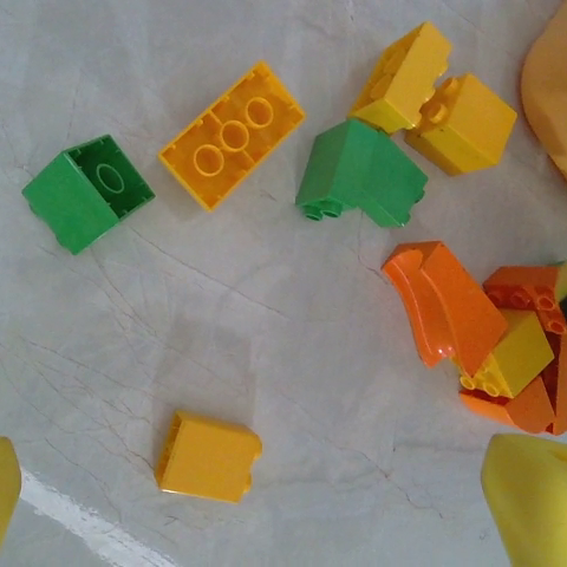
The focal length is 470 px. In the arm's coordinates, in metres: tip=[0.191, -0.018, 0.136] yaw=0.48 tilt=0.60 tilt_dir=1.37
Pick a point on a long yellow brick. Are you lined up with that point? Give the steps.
Long yellow brick: pixel (232, 132)
Spot straight below the gripper: (138, 365)
Error right in the image: about 0.035 m
Error up in the image: about 0.100 m
Image right, in the arm's axes = (cos(yaw), sin(yaw)) = (cos(0.48), sin(0.48)) = (0.887, 0.462)
Image up, in the arm's axes = (-sin(yaw), cos(yaw)) = (-0.462, 0.887)
Move = error right * image right + error up * image up = 0.035 * (0.887, 0.462) + 0.100 * (-0.462, 0.887) = (-0.015, 0.105) m
Target = tip + move = (0.191, -0.018) + (-0.015, 0.105) = (0.176, 0.087) m
Distance to move = sqrt((-0.015)^2 + 0.105^2) = 0.106 m
Lined up (within 0.02 m)? 0.106 >= 0.02, so no
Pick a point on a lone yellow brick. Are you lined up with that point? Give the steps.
Lone yellow brick: pixel (208, 456)
Spot straight below the gripper: (138, 365)
Error right in the image: about 0.027 m
Error up in the image: about -0.039 m
Image right, in the arm's axes = (cos(yaw), sin(yaw)) = (cos(0.48), sin(0.48)) = (0.887, 0.462)
Image up, in the arm's axes = (-sin(yaw), cos(yaw)) = (-0.462, 0.887)
Move = error right * image right + error up * image up = 0.027 * (0.887, 0.462) + (-0.039) * (-0.462, 0.887) = (0.042, -0.022) m
Target = tip + move = (0.191, -0.018) + (0.042, -0.022) = (0.233, -0.040) m
Distance to move = sqrt(0.042^2 + (-0.022)^2) = 0.047 m
Lined up (within 0.02 m)? 0.047 >= 0.02, so no
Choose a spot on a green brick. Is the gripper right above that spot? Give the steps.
Green brick: pixel (89, 193)
Spot straight below the gripper: (138, 365)
Error right in the image: about -0.023 m
Error up in the image: about 0.068 m
Image right, in the arm's axes = (cos(yaw), sin(yaw)) = (cos(0.48), sin(0.48)) = (0.887, 0.462)
Image up, in the arm's axes = (-sin(yaw), cos(yaw)) = (-0.462, 0.887)
Move = error right * image right + error up * image up = -0.023 * (0.887, 0.462) + 0.068 * (-0.462, 0.887) = (-0.052, 0.050) m
Target = tip + move = (0.191, -0.018) + (-0.052, 0.050) = (0.139, 0.032) m
Distance to move = sqrt((-0.052)^2 + 0.050^2) = 0.072 m
Lined up (within 0.02 m)? 0.072 >= 0.02, so no
